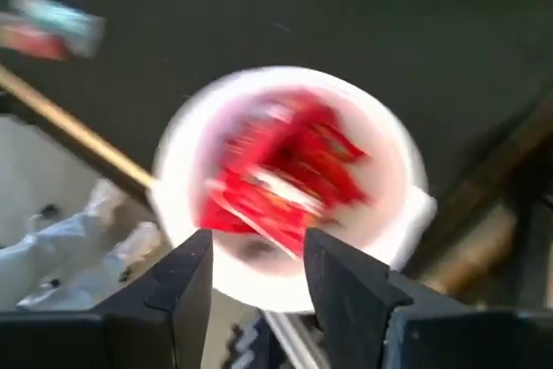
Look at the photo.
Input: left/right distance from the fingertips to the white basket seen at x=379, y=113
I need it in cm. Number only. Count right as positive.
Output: +6.5
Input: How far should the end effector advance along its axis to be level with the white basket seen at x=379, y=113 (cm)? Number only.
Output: 7.6
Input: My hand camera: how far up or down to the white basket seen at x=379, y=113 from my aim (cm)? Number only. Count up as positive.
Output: +3.1
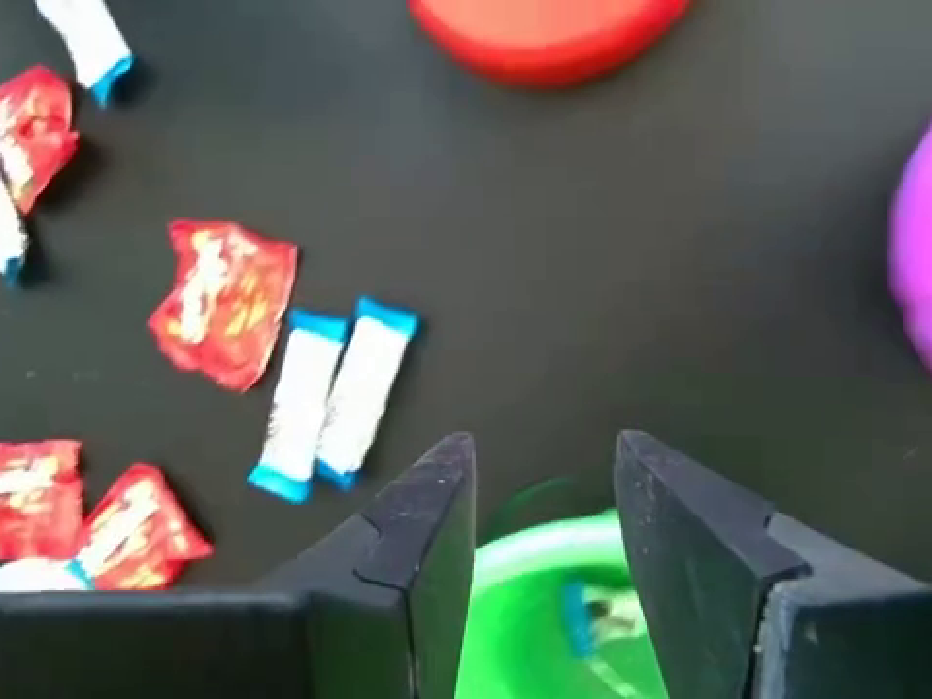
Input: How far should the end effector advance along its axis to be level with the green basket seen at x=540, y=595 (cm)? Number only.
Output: 12.8
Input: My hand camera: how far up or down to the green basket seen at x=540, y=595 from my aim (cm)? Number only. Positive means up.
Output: -14.5
